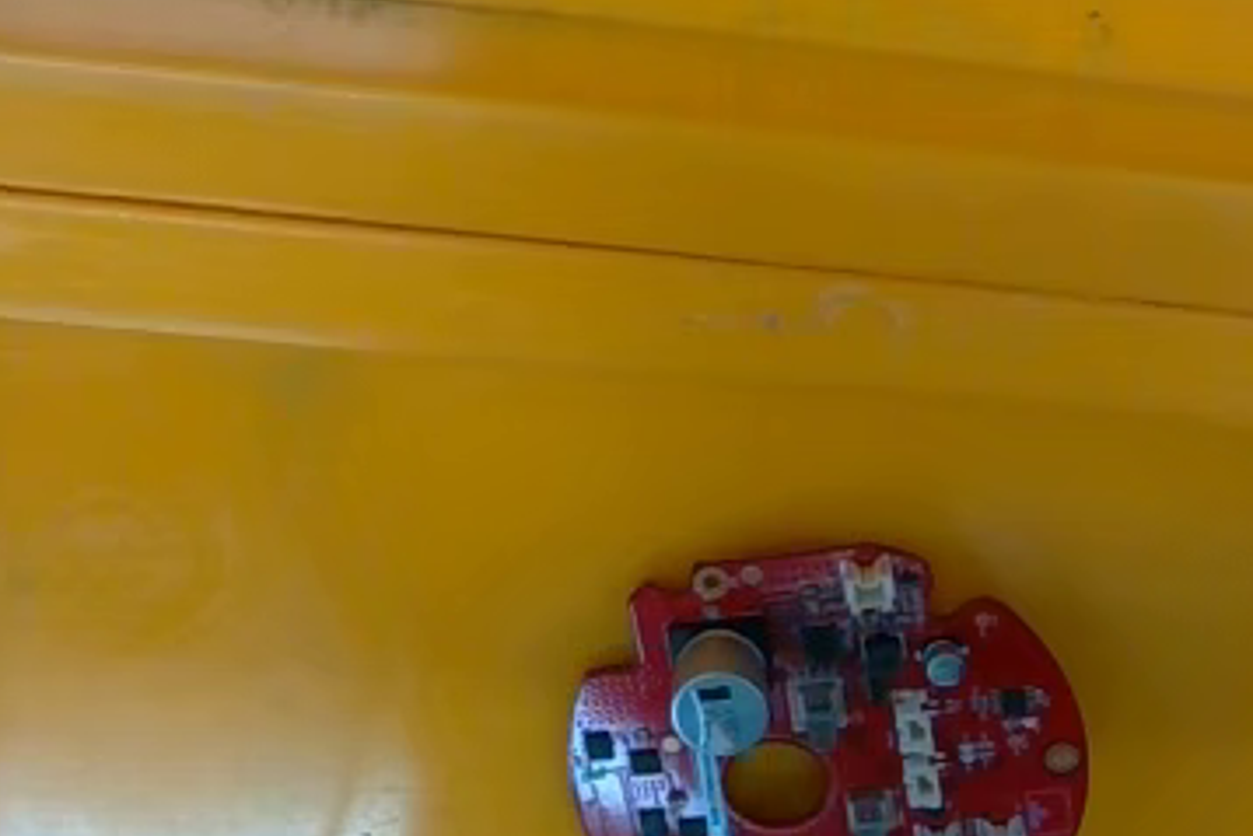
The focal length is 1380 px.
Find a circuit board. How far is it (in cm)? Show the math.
Pixel: (936, 764)
Endpoints: (572, 766), (1086, 766)
Apparent span = 1086 - 572 = 514 px
True span ≈ 9.1 cm
Depth = focal length × true span / apparent span = 1380 × 9.1 / 514 = 24.4 cm
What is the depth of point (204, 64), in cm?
15.2
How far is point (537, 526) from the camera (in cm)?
23.8
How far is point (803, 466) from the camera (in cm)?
23.6
